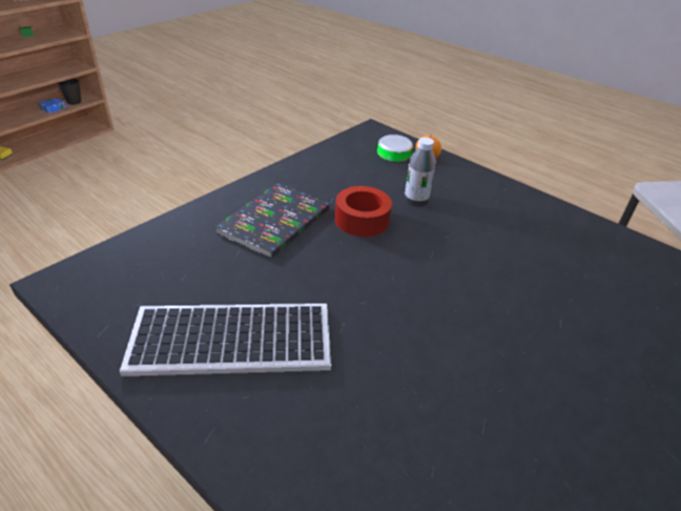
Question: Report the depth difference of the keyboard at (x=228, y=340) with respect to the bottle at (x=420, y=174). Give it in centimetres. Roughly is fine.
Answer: -29cm.

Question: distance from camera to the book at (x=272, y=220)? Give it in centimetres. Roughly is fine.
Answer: 104cm.

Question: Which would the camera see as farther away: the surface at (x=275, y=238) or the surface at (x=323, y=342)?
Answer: The surface at (x=275, y=238).

